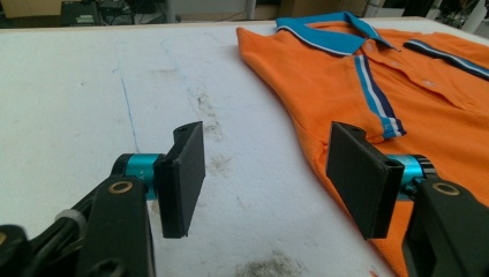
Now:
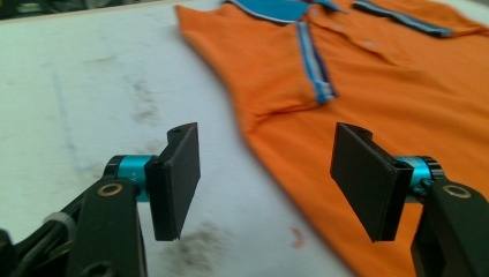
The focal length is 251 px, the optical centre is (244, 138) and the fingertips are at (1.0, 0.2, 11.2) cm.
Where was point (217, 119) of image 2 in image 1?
[281, 142]
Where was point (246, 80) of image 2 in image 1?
[308, 106]
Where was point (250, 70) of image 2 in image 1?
[312, 96]
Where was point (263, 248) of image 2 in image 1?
out of view
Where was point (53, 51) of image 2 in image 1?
[121, 58]
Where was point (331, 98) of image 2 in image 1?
[398, 135]
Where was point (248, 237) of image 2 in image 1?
[322, 273]
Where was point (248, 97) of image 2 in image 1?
[313, 123]
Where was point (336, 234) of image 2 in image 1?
out of view
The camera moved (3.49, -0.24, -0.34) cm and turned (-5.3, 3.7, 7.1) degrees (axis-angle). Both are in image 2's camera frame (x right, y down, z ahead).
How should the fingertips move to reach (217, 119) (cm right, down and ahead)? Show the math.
In image 1: (281, 142)
Lens distortion: small
Without the rotation = (281, 142) rotated by (5.3, -3.7, -7.1) degrees = (263, 115)
Disparity in x = 263 − 217 = 46 px
Pixels from centre = 263 − 244 = 19 px
Depth = (focal length × move right − pixels from centre × move ahead) ÷ disparity = (251 × 3.49 − 19 × (-0.34)) ÷ 46 = (875.99 − (-6.46)) ÷ 46 = 882.45 ÷ 46 = 19.2 cm
Right of the camera = (x − centre x) × depth ÷ focal length = (217 − 244) × 19.2 ÷ 251 = -2.1 cm
Down from the camera = (y − centre y) × depth ÷ focal length = (119 − 138) × 19.2 ÷ 251 = -1.5 cm
From the fingertips = (right, down, depth) − fingertips = (-2.1, -1.5, 19.2) − (1.0, 0.2, 11.2) = (-3.1, -1.7, 8.0) cm
If I closed now, would that point be between the fingertips? no
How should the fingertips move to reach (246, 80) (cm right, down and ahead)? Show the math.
In image 1: (308, 106)
Lens distortion: small
Without the rotation = (308, 106) rotated by (5.3, -3.7, -7.1) degrees = (286, 76)
Disparity in x = 286 − 246 = 40 px
Pixels from centre = 286 − 244 = 42 px
Depth = (focal length × move right − pixels from centre × move ahead) ÷ disparity = (251 × 3.49 − 42 × (-0.34)) ÷ 40 = (875.99 − (-14.28)) ÷ 40 = 890.27 ÷ 40 = 22.3 cm
Right of the camera = (x − centre x) × depth ÷ focal length = (246 − 244) × 22.3 ÷ 251 = 0.2 cm
Down from the camera = (y − centre y) × depth ÷ focal length = (80 − 138) × 22.3 ÷ 251 = -5.2 cm
From the fingertips = (right, down, depth) − fingertips = (0.2, -5.2, 22.3) − (1.0, 0.2, 11.2) = (-0.8, -5.4, 11.1) cm
If I closed now, would that point be between the fingertips? no
